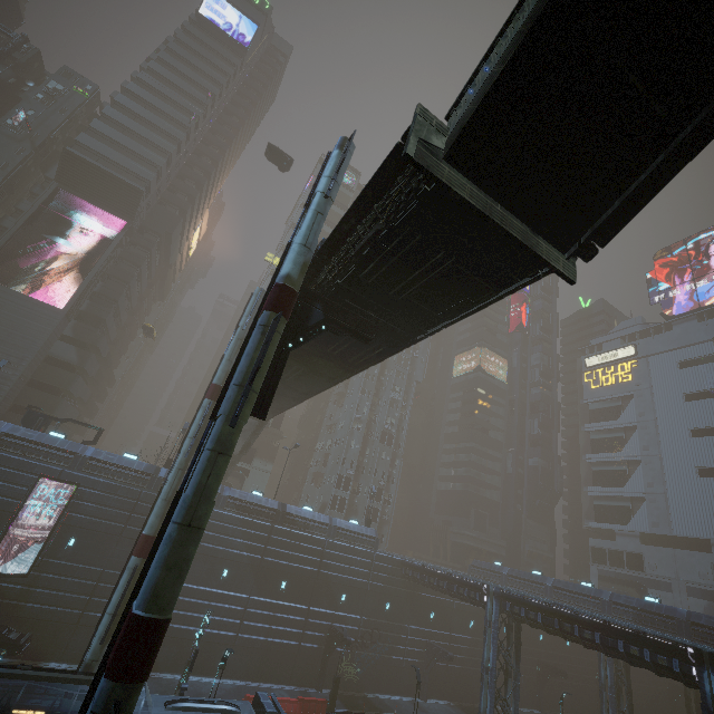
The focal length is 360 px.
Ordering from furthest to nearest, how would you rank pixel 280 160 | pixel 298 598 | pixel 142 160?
pixel 142 160 → pixel 280 160 → pixel 298 598

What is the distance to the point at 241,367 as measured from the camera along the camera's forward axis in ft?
33.3

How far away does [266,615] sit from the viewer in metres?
32.2

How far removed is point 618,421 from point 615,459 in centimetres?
700

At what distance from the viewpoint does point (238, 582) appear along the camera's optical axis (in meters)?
32.1

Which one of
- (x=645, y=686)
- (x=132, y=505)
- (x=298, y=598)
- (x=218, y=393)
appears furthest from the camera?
(x=645, y=686)

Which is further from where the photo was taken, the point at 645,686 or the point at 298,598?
the point at 645,686

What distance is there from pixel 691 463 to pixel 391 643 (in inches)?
2033

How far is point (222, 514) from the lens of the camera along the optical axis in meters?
32.9

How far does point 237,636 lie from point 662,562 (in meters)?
58.9

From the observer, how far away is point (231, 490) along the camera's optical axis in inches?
1364

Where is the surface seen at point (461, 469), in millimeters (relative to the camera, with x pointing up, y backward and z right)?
(-22377, -71250, 20818)

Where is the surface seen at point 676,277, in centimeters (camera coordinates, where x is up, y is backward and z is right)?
(1493, -6681, 5982)

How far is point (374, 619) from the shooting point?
3681cm

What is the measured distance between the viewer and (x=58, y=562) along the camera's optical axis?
87.9ft

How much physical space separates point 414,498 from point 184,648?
52.1m

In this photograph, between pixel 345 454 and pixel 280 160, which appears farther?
pixel 345 454

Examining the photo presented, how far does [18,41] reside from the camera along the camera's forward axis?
46625 mm

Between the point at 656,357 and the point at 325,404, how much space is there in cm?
6142

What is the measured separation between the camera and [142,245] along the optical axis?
165 ft

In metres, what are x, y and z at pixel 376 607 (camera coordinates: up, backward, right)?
(-26.29, -37.47, 2.05)

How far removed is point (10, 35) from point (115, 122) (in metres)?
16.9

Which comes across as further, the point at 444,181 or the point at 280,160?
the point at 280,160
